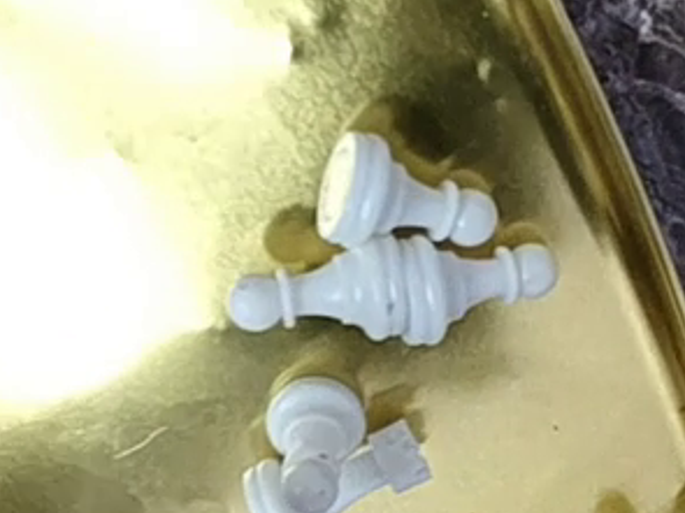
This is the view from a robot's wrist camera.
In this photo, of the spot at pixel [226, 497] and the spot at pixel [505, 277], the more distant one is the spot at pixel [226, 497].
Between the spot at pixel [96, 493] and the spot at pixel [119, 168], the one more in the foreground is the spot at pixel [119, 168].
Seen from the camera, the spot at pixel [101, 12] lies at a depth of 0.105 m.
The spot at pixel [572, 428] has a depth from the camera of 0.131 m.
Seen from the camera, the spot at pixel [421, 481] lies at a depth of 0.124 m.
